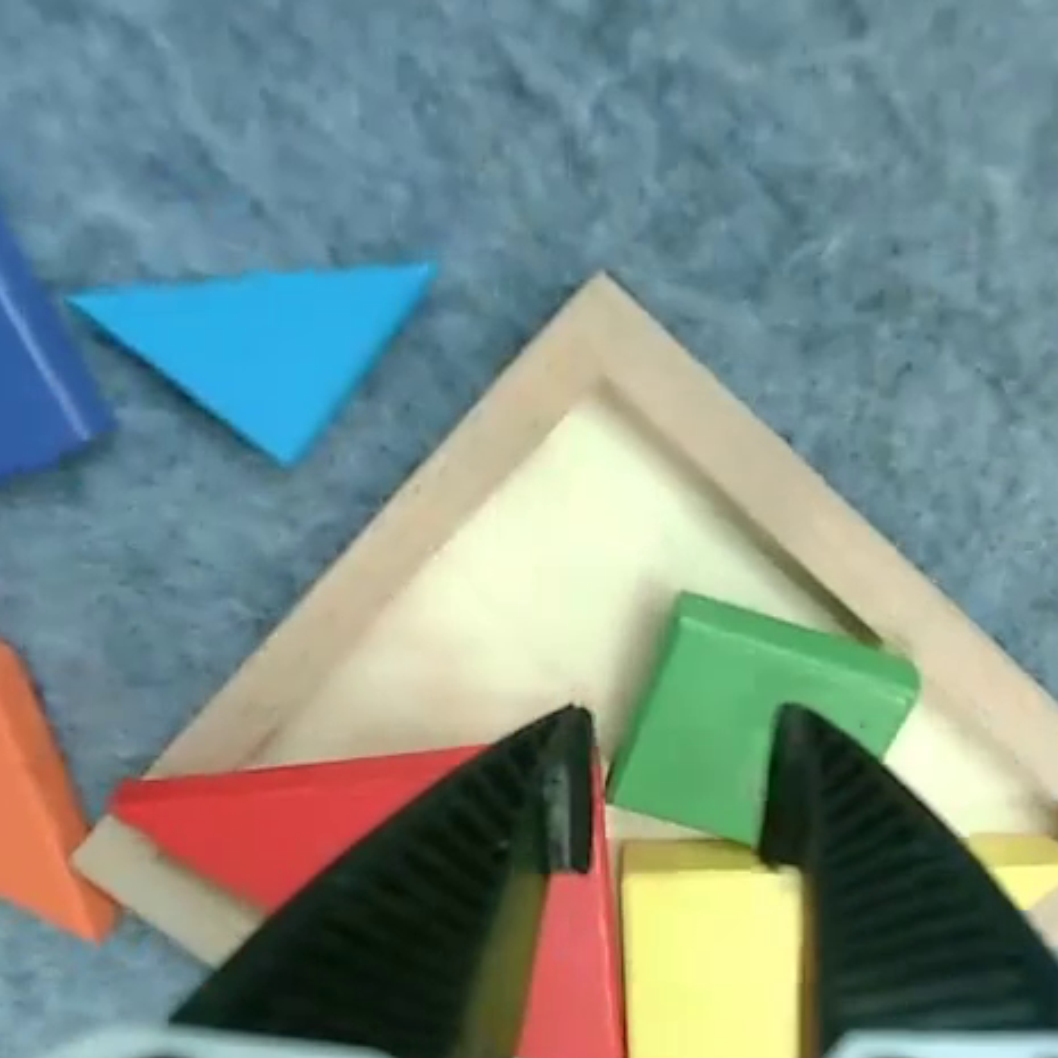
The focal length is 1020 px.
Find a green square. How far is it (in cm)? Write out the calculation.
Position in the image: (745, 708)
Endpoints: (734, 839), (797, 623)
Size in pixels = √((797 - 734)² + (839 - 623)²) = 225 px
Physical size ≈ 3.4 cm
Distance from the camera = focal length × physical size / size in pixels = 1020 × 3.4 / 225 = 15.4 cm
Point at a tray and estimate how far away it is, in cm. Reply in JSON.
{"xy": [599, 308], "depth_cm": 13.2}
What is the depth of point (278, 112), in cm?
13.3
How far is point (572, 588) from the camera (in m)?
0.150
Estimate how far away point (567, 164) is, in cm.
13.4
